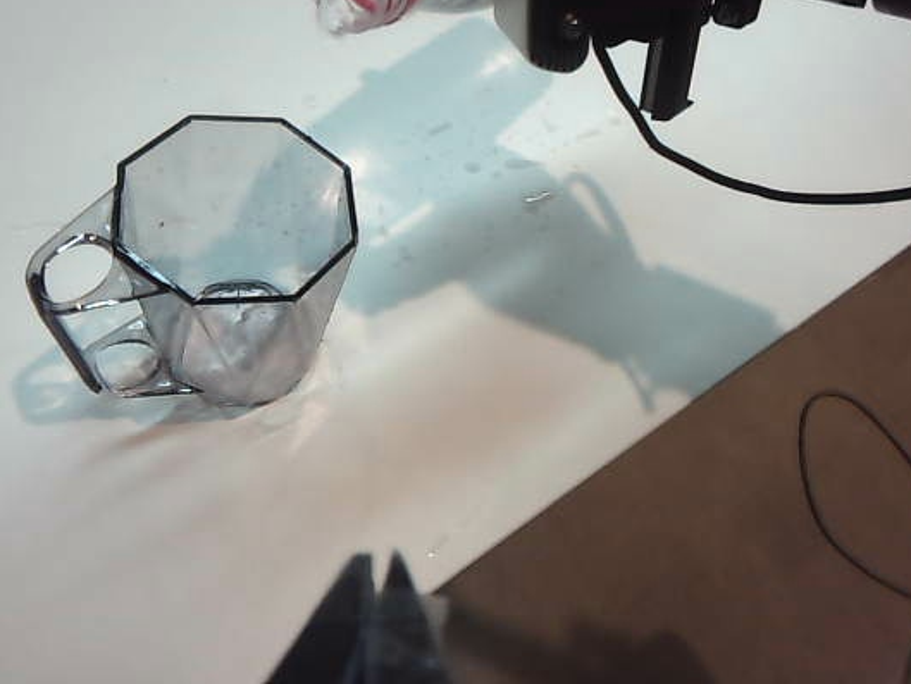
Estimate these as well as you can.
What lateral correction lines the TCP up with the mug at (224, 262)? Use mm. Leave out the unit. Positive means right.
-99
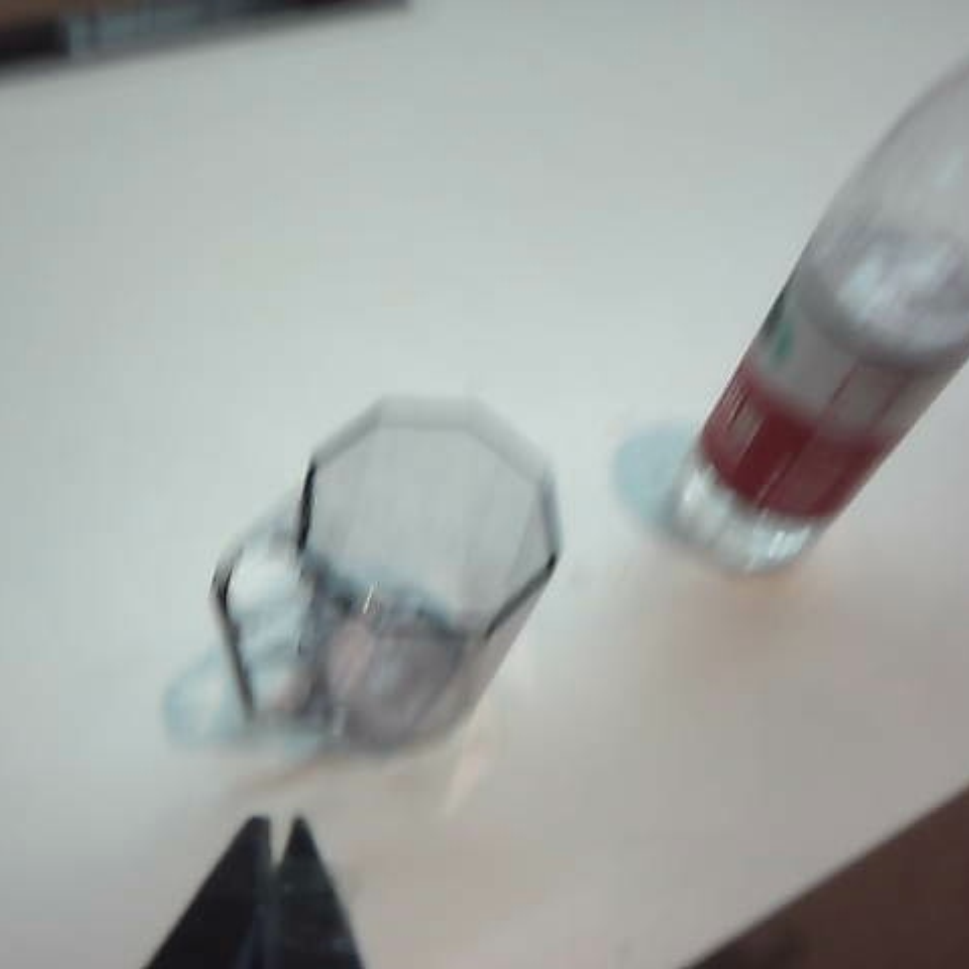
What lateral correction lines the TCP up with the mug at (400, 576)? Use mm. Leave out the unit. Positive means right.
21
